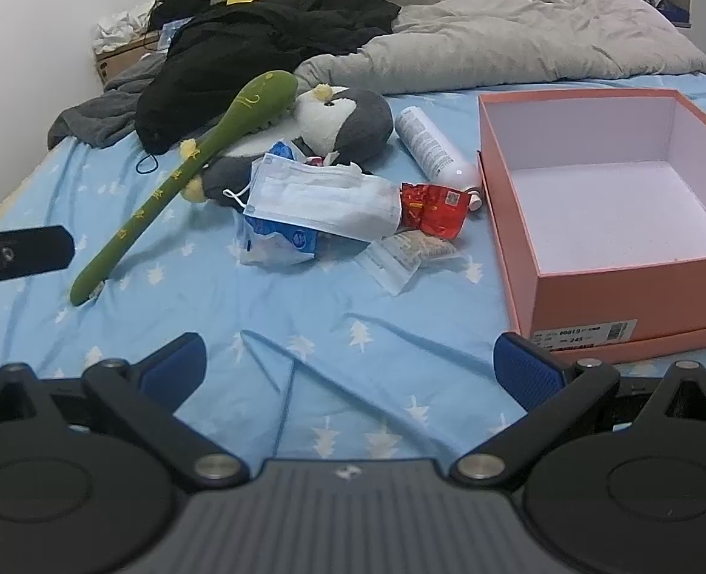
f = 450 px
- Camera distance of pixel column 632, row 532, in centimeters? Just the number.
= 4.2
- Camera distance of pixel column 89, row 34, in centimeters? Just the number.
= 156.0
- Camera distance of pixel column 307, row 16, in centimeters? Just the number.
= 79.8
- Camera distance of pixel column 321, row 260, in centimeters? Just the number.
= 51.8
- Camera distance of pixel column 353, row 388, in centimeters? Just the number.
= 38.2
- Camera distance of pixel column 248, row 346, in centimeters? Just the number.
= 44.1
